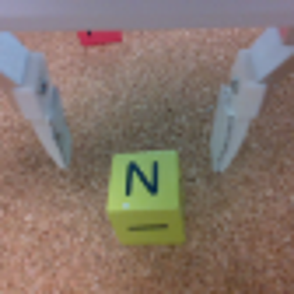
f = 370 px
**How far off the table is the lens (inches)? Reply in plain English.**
The camera is 7.2 in above the table.

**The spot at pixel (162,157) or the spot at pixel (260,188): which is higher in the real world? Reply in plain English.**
The one that's higher is the spot at pixel (162,157).

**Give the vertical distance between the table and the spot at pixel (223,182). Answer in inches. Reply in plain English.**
Measured up from the table, the spot at pixel (223,182) is at 0.0 in.

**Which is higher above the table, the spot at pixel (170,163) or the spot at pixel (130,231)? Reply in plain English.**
The one that's higher is the spot at pixel (170,163).

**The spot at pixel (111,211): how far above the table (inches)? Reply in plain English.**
The spot at pixel (111,211) is 1.4 in above the table.

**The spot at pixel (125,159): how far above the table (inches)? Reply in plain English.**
Measured up from the table, the spot at pixel (125,159) is at 1.4 in.

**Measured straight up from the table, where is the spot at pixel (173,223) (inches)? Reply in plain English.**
Relative to the table, the height of the spot at pixel (173,223) is 0.8 in.

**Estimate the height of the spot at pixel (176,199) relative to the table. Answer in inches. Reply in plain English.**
Relative to the table, the height of the spot at pixel (176,199) is 1.4 in.

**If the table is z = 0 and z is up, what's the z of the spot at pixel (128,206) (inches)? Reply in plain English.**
The spot at pixel (128,206) is 1.4 in above the table.

